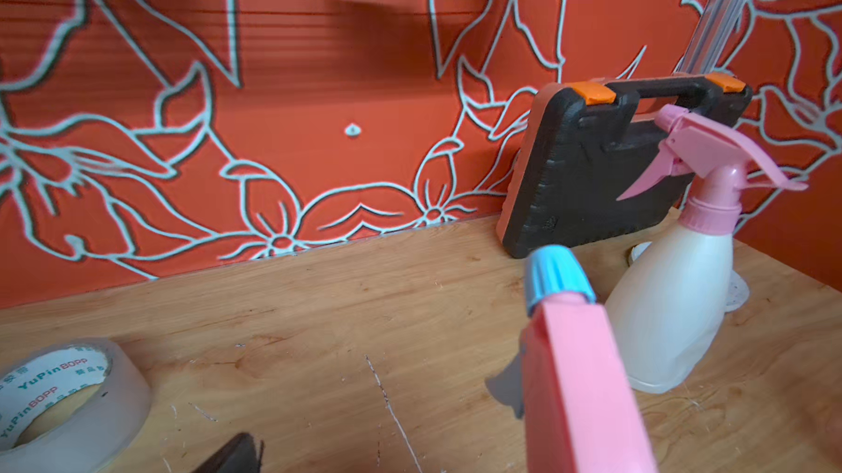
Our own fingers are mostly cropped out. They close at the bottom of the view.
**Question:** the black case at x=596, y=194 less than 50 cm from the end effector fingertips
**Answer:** yes

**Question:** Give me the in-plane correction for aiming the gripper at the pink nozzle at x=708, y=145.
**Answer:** right: 18.7 cm and up: 6.4 cm

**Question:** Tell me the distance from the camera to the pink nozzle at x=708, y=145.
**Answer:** 20.2 cm

